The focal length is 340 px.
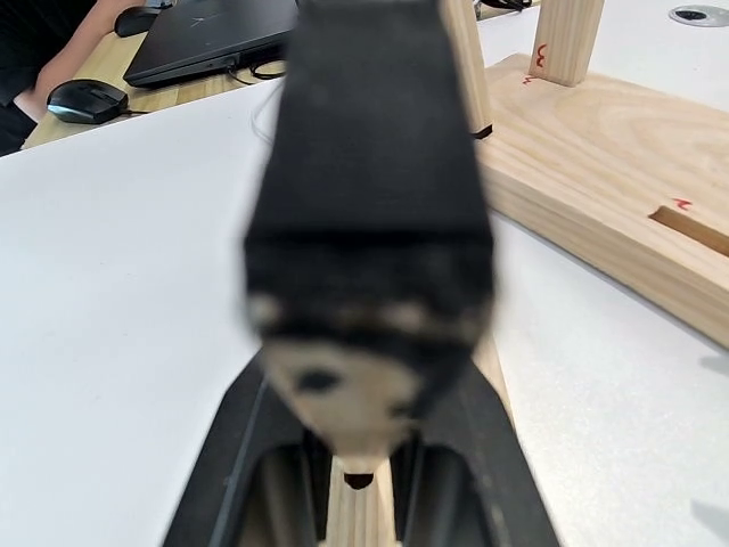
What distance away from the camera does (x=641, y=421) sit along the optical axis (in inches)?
4.99

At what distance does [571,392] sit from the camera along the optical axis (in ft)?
0.444

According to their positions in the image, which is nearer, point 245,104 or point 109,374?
point 109,374

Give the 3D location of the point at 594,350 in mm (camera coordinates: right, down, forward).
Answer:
(96, 28, 143)

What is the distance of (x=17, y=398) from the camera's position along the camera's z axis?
0.169m

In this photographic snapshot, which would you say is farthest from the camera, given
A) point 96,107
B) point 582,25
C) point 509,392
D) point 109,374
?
point 96,107

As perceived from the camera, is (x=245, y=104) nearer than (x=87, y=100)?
Yes

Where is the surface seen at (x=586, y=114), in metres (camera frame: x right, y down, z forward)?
(0.137, -0.102, 0.212)

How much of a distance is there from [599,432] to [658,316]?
0.196ft

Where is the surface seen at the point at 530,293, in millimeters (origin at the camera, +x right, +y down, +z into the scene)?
(78, 5, 161)

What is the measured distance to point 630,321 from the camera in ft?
0.483

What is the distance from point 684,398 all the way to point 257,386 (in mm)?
156

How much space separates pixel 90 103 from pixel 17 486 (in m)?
0.401

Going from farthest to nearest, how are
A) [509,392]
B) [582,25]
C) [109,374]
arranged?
[582,25], [109,374], [509,392]

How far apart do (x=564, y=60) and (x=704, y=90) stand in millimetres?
98

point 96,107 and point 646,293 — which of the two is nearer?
point 646,293

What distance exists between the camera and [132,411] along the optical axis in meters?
0.157

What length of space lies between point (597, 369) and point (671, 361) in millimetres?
28

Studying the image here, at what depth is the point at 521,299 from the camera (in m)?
0.160

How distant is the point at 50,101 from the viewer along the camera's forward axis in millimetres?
391

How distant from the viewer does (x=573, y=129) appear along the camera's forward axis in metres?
0.205

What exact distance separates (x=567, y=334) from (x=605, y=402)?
0.095 ft

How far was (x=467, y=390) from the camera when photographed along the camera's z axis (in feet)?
0.214
